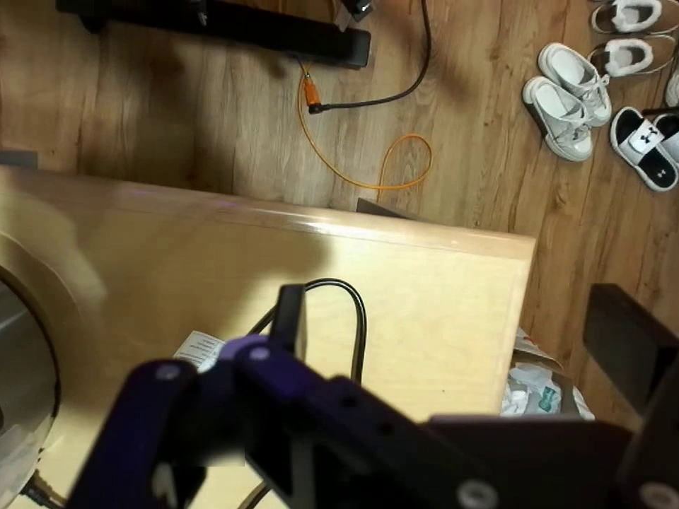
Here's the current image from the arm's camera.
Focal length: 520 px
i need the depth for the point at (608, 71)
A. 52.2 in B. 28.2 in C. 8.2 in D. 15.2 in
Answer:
A
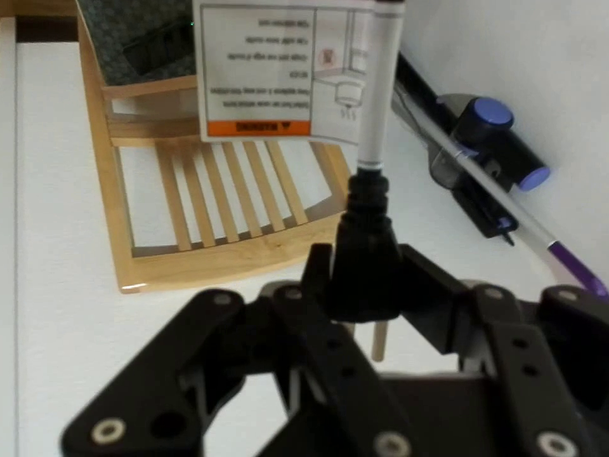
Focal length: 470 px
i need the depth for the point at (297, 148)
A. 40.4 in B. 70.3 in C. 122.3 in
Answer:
A
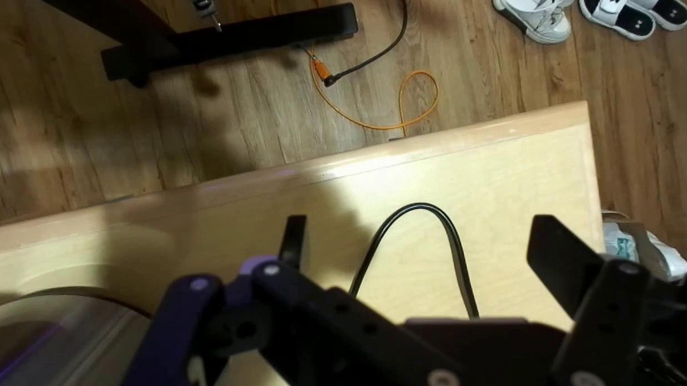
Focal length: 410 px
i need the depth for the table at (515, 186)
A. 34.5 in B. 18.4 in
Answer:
B
